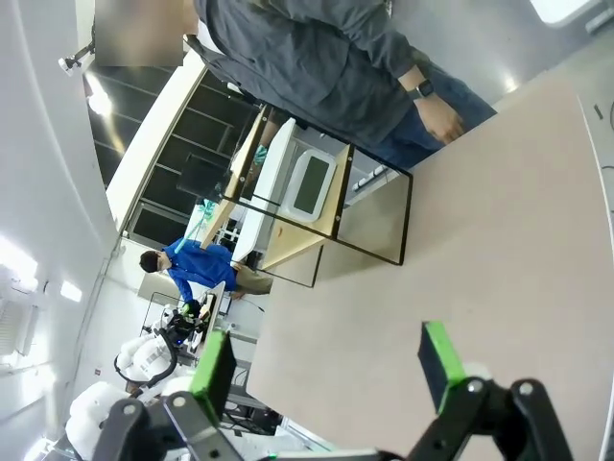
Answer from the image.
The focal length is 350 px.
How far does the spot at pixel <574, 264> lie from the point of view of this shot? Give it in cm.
31.5 centimetres from the camera.
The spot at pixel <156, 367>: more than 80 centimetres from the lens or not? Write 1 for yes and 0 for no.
1
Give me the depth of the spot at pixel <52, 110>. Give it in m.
Roughly 1.859 metres from the viewpoint.
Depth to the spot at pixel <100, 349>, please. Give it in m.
Roughly 4.582 metres from the viewpoint.
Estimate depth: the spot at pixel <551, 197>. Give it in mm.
It's 374 millimetres away.
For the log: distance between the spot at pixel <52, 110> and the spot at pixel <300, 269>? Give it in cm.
Looks like 218.6 centimetres.
